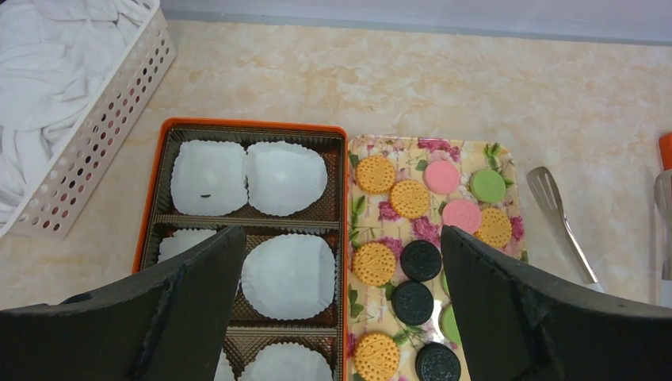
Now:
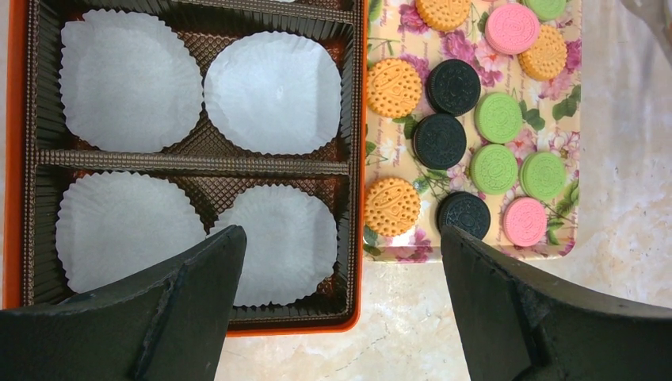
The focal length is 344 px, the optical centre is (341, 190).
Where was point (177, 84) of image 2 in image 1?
hidden
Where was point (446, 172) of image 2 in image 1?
[421, 326]
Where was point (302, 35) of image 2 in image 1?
[307, 233]
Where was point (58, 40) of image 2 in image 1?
[157, 249]
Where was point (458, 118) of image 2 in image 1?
[427, 283]
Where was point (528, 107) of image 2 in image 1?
hidden
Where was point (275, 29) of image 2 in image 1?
[289, 232]
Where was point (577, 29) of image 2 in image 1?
[517, 208]
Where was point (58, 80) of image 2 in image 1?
hidden
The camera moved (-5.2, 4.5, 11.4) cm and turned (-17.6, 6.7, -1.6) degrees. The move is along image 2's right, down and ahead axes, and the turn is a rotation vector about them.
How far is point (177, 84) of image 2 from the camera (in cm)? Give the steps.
In image 1: hidden, so can't triangulate
Depth by eye ~ 24.8 cm
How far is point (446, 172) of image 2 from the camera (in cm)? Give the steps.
In image 1: (421, 326)
Lens distortion: small
With the camera's turn undone = (421, 326) rotated by (17.6, -6.7, 1.6) degrees = (373, 214)
Shift in x = 373 - 446 = -73 px
Pixels from centre = 373 - 341 = 32 px
Depth = (focal length * move right - pixels from centre * move ahead) / shift = (344 * (-5.2) - 32 * 11.4) / (-73) = (-1788.8 - 364.8) / (-73) = -2153.6 / (-73) = 29.5 cm
